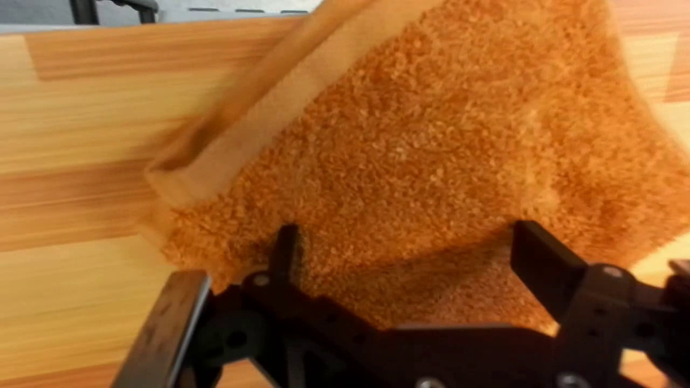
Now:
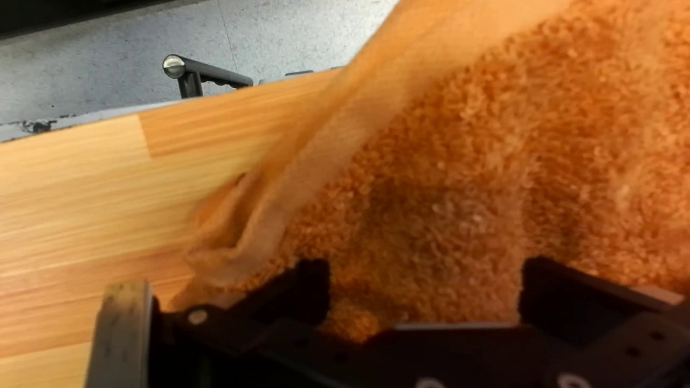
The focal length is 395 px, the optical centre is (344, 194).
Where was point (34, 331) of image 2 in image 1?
out of view
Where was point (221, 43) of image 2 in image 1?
out of view
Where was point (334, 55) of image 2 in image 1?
out of view
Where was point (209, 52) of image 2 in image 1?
out of view
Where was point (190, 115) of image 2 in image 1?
[82, 43]
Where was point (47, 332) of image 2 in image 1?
out of view
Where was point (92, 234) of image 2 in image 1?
out of view
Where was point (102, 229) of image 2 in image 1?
out of view
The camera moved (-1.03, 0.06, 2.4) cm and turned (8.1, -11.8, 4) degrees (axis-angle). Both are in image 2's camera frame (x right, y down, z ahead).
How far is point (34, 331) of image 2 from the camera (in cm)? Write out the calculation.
In image 1: out of view, so can't triangulate
Estimated depth ≈ 14.2 cm
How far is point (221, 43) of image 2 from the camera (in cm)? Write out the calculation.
In image 1: out of view, so can't triangulate
Estimated depth ≈ 69.9 cm
